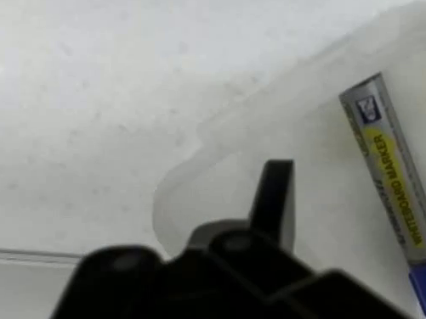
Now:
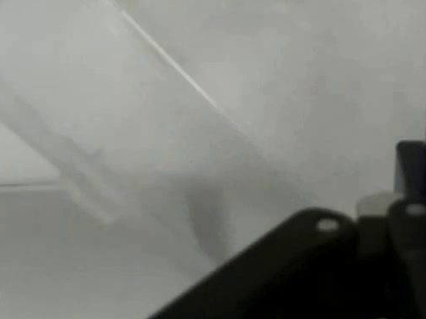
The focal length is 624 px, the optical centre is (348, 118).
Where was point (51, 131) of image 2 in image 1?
[160, 221]
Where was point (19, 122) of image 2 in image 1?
[136, 212]
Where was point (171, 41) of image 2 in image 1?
hidden
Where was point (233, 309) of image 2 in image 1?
on the gripper
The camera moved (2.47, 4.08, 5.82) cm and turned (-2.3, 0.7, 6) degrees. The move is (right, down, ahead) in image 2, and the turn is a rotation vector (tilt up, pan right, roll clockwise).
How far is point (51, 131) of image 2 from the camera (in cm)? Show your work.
In image 1: (160, 221)
Lens distortion: small
Without the rotation = (160, 221) rotated by (2.3, -0.7, -6) degrees = (163, 215)
Disparity in x = 163 − 51 = 112 px
Pixels from centre = 163 − 348 = -185 px
Depth = (focal length × move right − pixels from centre × move ahead) ÷ disparity = (624 × 2.47 − (-185) × 5.82) ÷ 112 = (1541.28 − (-1076.7)) ÷ 112 = 2617.98 ÷ 112 = 23.4 cm
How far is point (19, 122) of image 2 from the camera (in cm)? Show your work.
In image 1: (136, 212)
Lens distortion: small
Without the rotation = (136, 212) rotated by (2.3, -0.7, -6) degrees = (138, 209)
Disparity in x = 138 − 19 = 119 px
Pixels from centre = 138 − 348 = -210 px
Depth = (focal length × move right − pixels from centre × move ahead) ÷ disparity = (624 × 2.47 − (-210) × 5.82) ÷ 119 = (1541.28 − (-1222.2)) ÷ 119 = 2763.48 ÷ 119 = 23.2 cm
